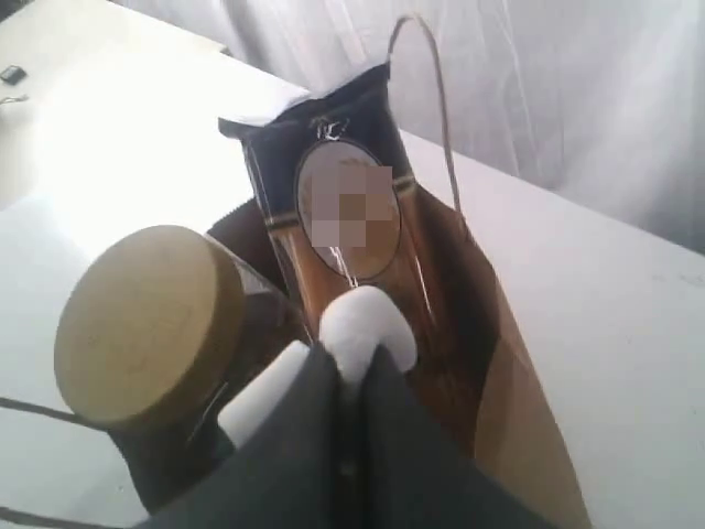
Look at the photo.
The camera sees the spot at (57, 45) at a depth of 67 in.
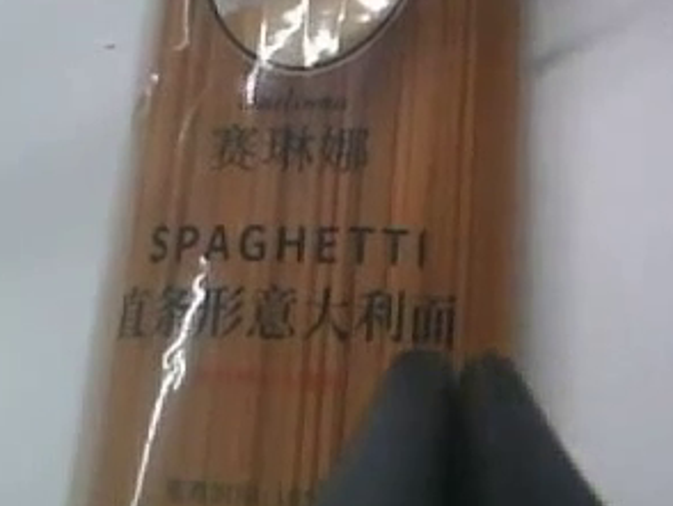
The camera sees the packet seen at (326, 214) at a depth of 9 in.
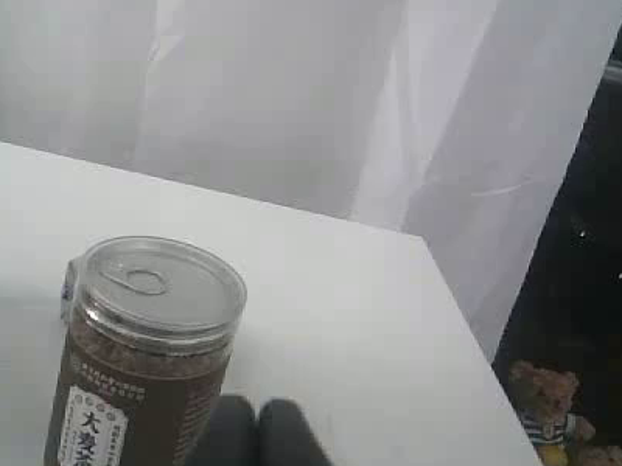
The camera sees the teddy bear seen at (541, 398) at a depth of 68 in.
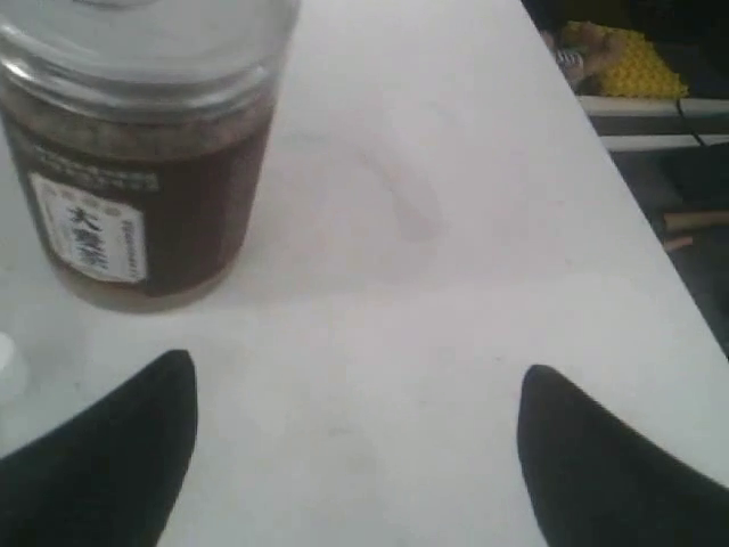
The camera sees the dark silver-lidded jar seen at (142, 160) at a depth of 5 in.
